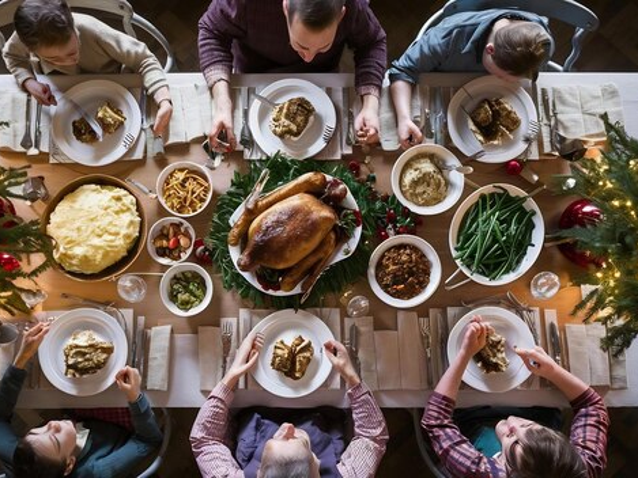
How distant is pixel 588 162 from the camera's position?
1.83m

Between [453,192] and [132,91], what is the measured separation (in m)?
1.09

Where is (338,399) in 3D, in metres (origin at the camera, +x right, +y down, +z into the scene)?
(0.06, 0.50, 1.92)

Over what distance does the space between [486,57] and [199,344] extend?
1.27 metres

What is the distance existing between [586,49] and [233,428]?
262cm

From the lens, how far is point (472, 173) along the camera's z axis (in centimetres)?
202

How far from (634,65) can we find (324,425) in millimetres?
2541

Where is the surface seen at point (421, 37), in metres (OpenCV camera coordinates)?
(0.35, -0.70, 2.13)

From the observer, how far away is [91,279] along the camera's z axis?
1.83 meters

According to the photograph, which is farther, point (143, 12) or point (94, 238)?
point (143, 12)

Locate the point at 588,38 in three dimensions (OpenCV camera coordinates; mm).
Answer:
(1397, -1042, 3256)

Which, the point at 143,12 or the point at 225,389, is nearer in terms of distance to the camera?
the point at 225,389

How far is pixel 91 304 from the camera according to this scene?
189 centimetres

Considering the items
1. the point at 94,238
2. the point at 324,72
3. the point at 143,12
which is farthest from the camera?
the point at 143,12

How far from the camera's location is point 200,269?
1.84 meters

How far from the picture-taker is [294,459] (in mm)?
1704

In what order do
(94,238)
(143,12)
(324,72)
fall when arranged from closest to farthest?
(94,238), (324,72), (143,12)

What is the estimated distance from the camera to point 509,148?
2.01 metres

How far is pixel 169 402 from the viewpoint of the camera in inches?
75.1

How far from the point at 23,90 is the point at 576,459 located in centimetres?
203

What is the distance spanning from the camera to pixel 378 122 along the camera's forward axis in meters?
2.01

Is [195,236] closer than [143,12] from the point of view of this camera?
Yes

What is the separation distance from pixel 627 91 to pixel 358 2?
0.95 metres
